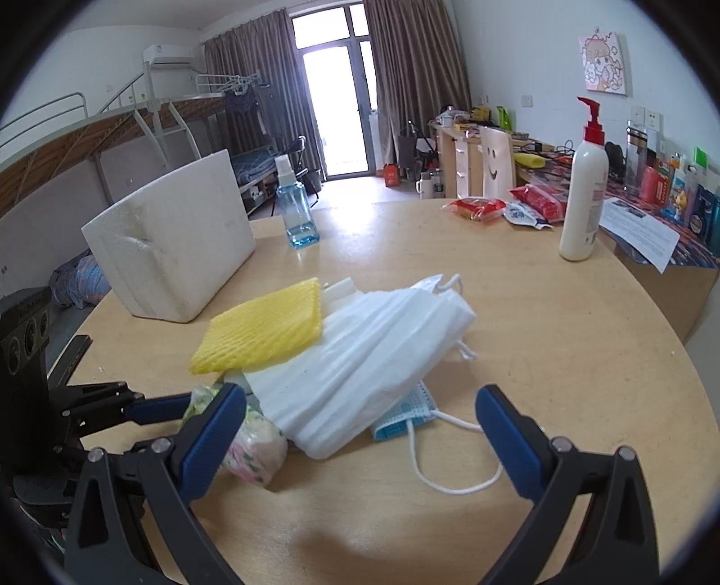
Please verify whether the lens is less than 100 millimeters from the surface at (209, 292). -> no
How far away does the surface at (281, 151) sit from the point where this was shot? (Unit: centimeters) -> About 311.7 centimeters from the camera.
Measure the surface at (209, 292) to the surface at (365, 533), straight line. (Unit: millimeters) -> 298 millimeters
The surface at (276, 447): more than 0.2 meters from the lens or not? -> no
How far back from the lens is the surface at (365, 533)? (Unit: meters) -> Close to 0.110 meters.
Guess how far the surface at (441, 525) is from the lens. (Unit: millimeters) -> Approximately 107 millimeters.
